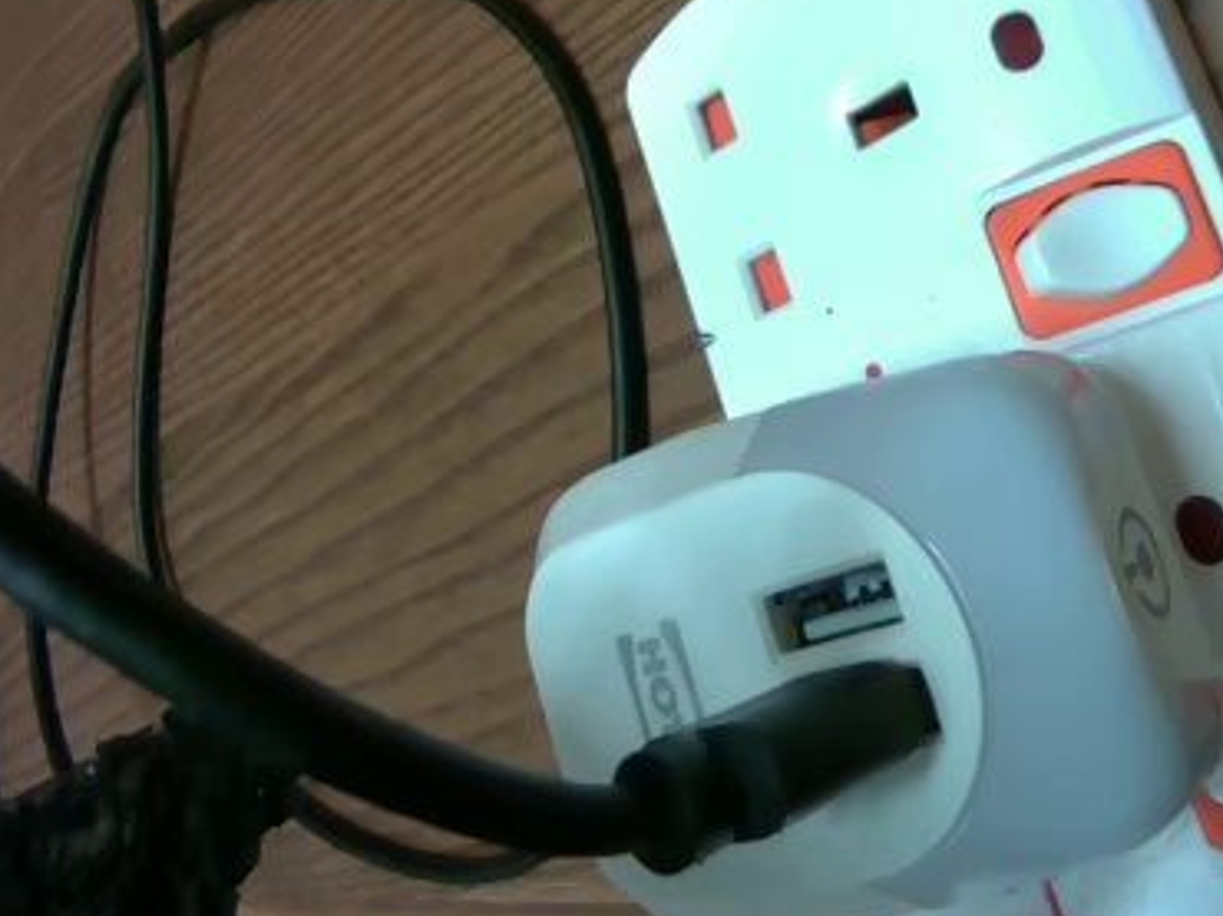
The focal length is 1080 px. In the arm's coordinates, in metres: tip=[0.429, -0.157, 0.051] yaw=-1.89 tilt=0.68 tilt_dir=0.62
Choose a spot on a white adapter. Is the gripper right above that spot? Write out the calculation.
White adapter: pixel (907, 520)
Spot straight below the gripper: (775, 775)
Gap right in the image ≈ 0.012 m
Gap up in the image ≈ 0.024 m
Image right, in the arm's axes = (cos(yaw), sin(yaw)) = (cos(-1.89), sin(-1.89)) = (-0.314, -0.949)
Image up, in the arm's axes = (-sin(yaw), cos(yaw)) = (0.949, -0.314)
Move = gap right × image right + gap up × image up = 0.012 × (-0.314, -0.949) + 0.024 × (0.949, -0.314) = (0.019, -0.019) m
New position = tip + move = (0.429, -0.157) + (0.019, -0.019) = (0.448, -0.176) m
Length of the move = √(0.019² + (-0.019)²) = 0.027 m
Lined up (within 0.02 m)? 0.027 ≥ 0.02, so no
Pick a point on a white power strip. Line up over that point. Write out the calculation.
White power strip: pixel (953, 186)
Spot straight below the gripper: (775, 775)
Gap right in the image ≈ 0.001 m
Gap up in the image ≈ 0.055 m
Image right, in the arm's axes = (cos(yaw), sin(yaw)) = (cos(-1.89), sin(-1.89)) = (-0.314, -0.949)
Image up, in the arm's axes = (-sin(yaw), cos(yaw)) = (0.949, -0.314)
Move = gap right × image right + gap up × image up = 0.001 × (-0.314, -0.949) + 0.055 × (0.949, -0.314) = (0.052, -0.018) m
New position = tip + move = (0.429, -0.157) + (0.052, -0.018) = (0.481, -0.175) m
Length of the move = √(0.052² + (-0.018)²) = 0.055 m
Lined up before moving (within 0.02 m)? 0.055 ≥ 0.02, so no
